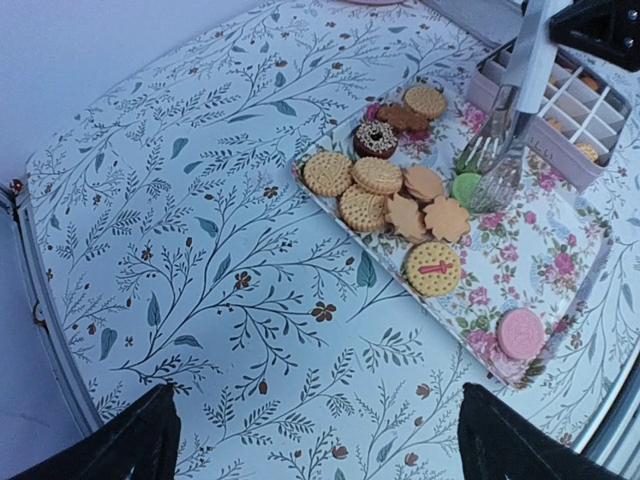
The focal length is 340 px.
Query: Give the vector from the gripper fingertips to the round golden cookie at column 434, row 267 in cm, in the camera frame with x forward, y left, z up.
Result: (18.0, -9.8, 2.5)
